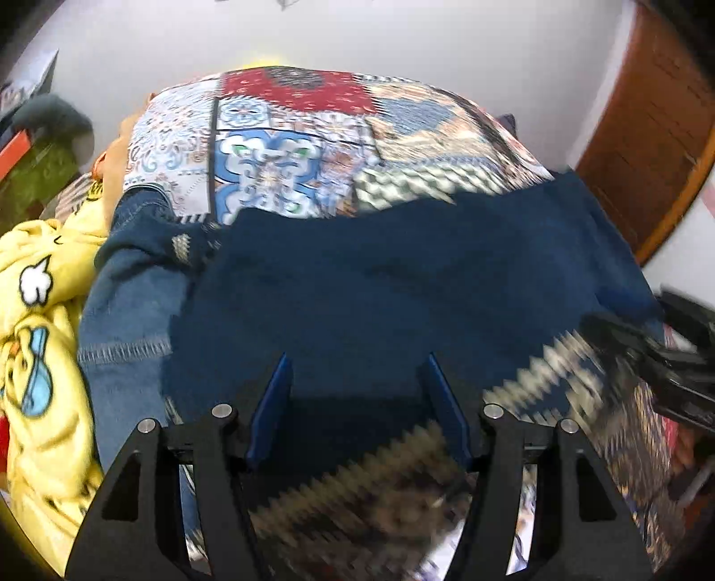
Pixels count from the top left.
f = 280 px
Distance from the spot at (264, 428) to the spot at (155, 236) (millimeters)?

190 millimetres

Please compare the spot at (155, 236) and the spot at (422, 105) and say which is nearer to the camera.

the spot at (155, 236)

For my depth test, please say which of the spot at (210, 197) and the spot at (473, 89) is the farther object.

the spot at (473, 89)

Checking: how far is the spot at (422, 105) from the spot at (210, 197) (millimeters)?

354 millimetres

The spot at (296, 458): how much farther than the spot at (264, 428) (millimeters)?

26 millimetres

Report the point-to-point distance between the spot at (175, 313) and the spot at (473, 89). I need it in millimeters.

1468 millimetres

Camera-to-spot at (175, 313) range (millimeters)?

180 millimetres

